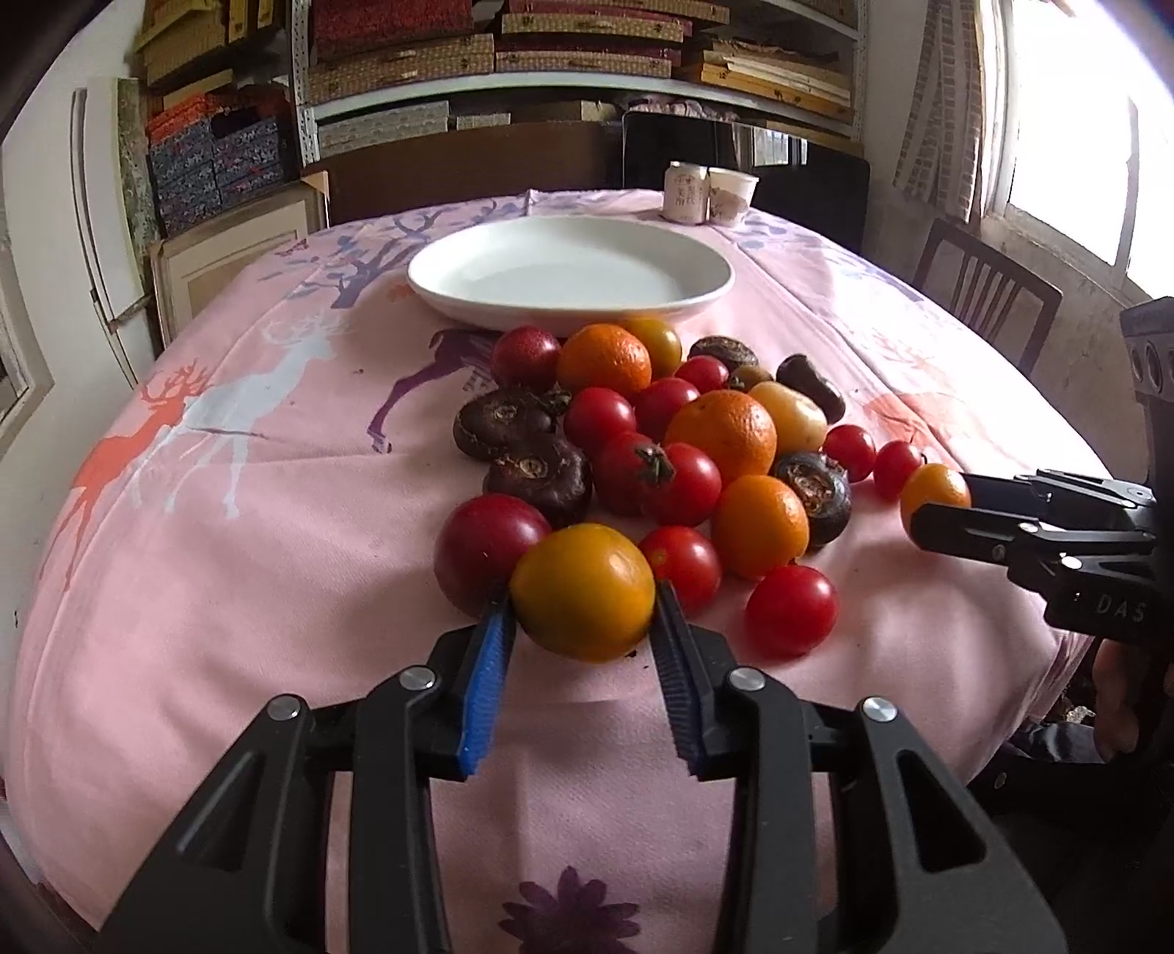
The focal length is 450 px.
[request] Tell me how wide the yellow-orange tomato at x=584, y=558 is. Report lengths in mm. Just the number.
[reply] 35
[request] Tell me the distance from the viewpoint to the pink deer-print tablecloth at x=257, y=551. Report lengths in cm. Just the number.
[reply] 15.7
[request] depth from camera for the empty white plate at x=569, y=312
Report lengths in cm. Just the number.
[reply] 23.7
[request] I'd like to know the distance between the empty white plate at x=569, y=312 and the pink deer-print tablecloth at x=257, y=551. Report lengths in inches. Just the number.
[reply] 7.8
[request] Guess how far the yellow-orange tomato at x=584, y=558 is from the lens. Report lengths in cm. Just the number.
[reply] 10.3
